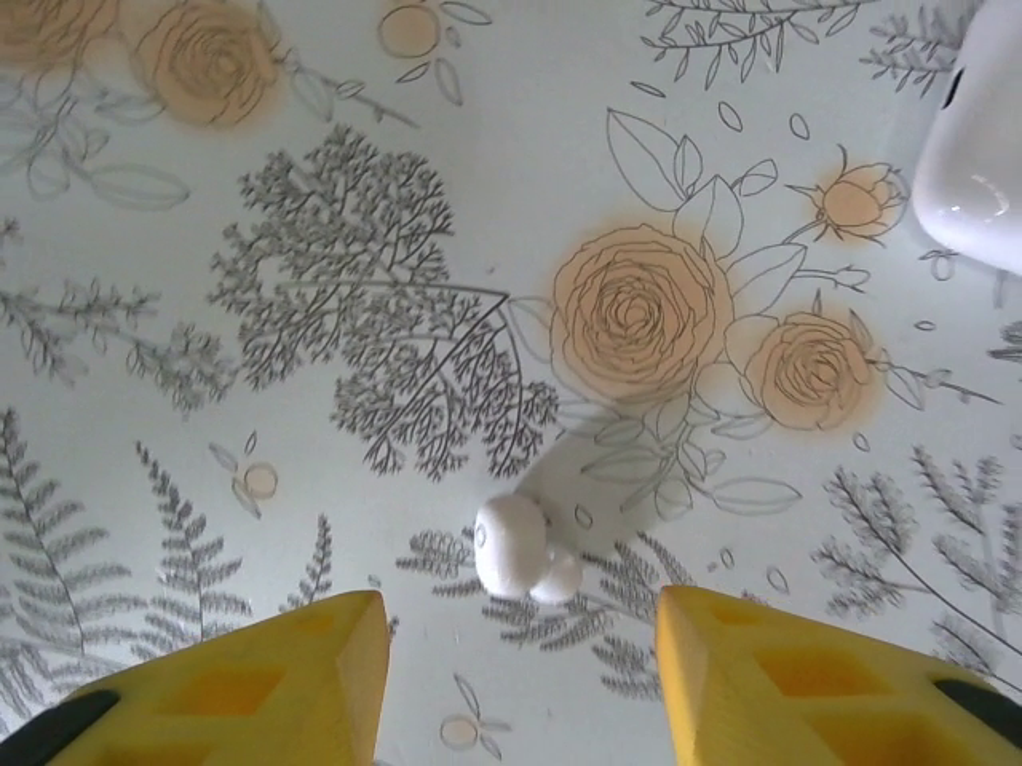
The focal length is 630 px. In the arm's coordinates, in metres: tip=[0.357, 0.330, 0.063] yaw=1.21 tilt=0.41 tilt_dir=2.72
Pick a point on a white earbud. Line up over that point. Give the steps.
White earbud: pixel (519, 562)
Where the gripper would land: (516, 546)
Error right in the picture ≈ 0.000 m
Error up in the picture ≈ -0.004 m
Picture right, in the arm's axes = (cos(yaw), sin(yaw)) = (cos(1.21), sin(1.21)) = (0.353, 0.936)
Picture up, in the arm's axes = (-sin(yaw), cos(yaw)) = (-0.936, 0.353)
Move = error right · picture right + error up · picture up = 0.000 · (0.353, 0.936) + (-0.004) · (-0.936, 0.353) = (0.004, -0.001) m
Target = tip + move = (0.357, 0.330) + (0.004, -0.001) = (0.361, 0.329) m
Distance to move = √(0.004² + (-0.001)²) = 0.004 m
Lined up before the move (within 0.02 m)? 0.004 < 0.02, so yes
